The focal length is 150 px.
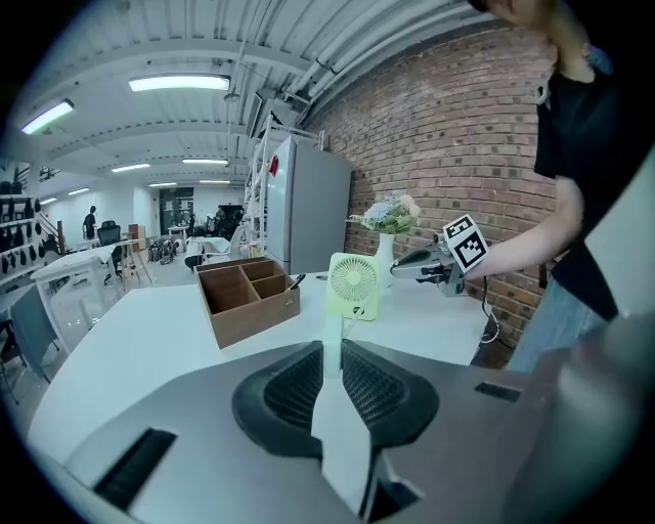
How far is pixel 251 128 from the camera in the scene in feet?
6.437

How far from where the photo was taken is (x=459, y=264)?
9.26 inches

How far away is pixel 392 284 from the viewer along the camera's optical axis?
2.032 feet

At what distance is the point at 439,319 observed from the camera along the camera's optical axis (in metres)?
0.361

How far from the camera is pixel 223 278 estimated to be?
0.978 feet

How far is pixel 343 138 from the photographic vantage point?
1.265 m

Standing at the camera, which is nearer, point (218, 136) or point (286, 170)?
point (286, 170)

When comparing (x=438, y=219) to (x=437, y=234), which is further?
(x=438, y=219)

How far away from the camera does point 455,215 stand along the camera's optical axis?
0.651 m

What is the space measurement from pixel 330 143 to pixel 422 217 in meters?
1.343

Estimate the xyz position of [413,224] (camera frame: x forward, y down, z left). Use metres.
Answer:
(0.525, -0.148, -0.312)

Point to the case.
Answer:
[339, 431]

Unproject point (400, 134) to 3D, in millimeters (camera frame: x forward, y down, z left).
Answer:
(809, -879, -476)

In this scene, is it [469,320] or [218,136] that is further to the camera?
[218,136]

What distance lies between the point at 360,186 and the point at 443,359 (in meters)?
1.256

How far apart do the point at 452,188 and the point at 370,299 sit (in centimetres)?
77.7

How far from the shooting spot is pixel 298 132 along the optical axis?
1313 mm

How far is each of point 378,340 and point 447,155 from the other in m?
0.979
